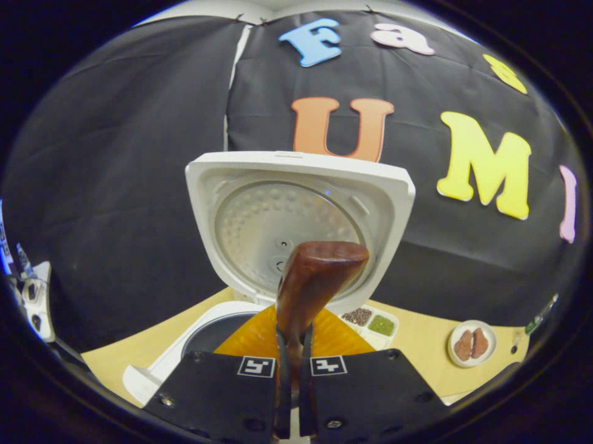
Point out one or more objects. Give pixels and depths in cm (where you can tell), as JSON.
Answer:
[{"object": "small white plate", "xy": [472, 343]}, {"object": "wooden spoon", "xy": [314, 277], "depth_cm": 7.3}, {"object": "lid", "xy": [295, 222]}]

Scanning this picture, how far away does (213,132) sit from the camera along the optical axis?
58.6 centimetres

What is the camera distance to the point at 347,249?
8.0 cm

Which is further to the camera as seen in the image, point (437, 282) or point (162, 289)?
point (162, 289)

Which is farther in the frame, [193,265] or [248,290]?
[193,265]

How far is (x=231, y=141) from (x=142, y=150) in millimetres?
389

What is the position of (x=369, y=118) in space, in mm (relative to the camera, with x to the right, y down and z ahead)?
(217, -345, 481)

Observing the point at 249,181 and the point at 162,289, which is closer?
the point at 249,181

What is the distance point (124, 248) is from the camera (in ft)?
1.78

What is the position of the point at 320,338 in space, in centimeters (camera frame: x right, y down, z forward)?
(1.4, 7.2, 9.0)

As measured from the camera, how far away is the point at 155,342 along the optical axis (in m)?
0.28

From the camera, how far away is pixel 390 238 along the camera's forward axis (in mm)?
154

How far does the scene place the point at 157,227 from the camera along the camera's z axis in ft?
2.15

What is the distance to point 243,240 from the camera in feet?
0.65

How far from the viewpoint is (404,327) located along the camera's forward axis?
1.277 ft

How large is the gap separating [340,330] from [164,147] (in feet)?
2.72

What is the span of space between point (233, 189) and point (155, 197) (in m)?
0.68

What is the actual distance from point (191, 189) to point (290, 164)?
0.324 ft
